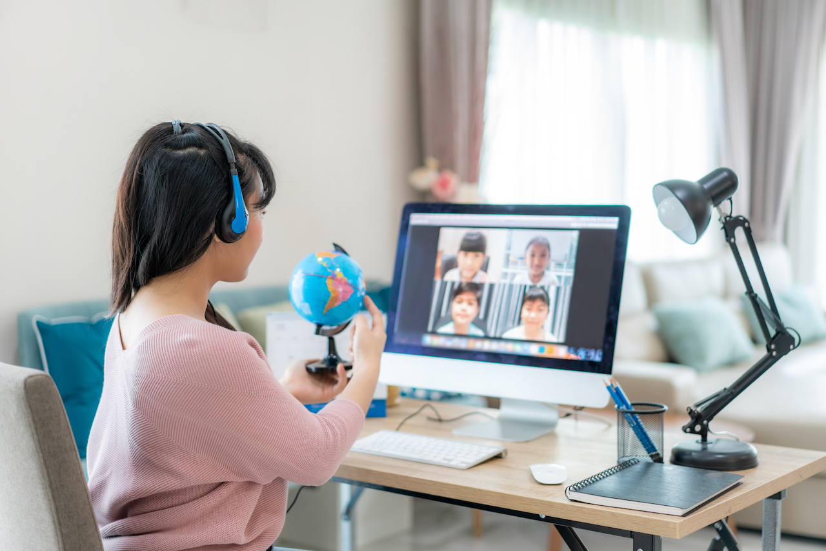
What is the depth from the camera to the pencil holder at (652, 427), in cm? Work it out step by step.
Opposite edges: (641, 401), (641, 460)
Real size across the view ≈ 10.1 cm
Apparent size = 460 − 401 = 59 px
Focal length ≈ 750 px
Distance = focal length × real size ÷ apparent size = 750 × 10.1 ÷ 59 = 128.4 cm
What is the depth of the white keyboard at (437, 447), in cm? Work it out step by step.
Opposite edges: (351, 447), (505, 455)
Real size across the view ≈ 28.4 cm
Apparent size = √((505 − 351)² + (455 − 447)²) = 154 px
Distance = focal length × real size ÷ apparent size = 750 × 28.4 ÷ 154 = 138.3 cm
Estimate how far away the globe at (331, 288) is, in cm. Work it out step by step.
Opposite edges: (288, 288), (365, 288)
Real size across the view ≈ 13.4 cm
Apparent size = 365 − 288 = 77 px
Distance = focal length × real size ÷ apparent size = 750 × 13.4 ÷ 77 = 130.5 cm
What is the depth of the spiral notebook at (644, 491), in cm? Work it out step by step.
Opposite edges: (566, 495), (743, 476)
Real size across the view ≈ 26.9 cm
Apparent size = √((743 − 566)² + (495 − 476)²) = 178 px
Distance = focal length × real size ÷ apparent size = 750 × 26.9 ÷ 178 = 113.3 cm
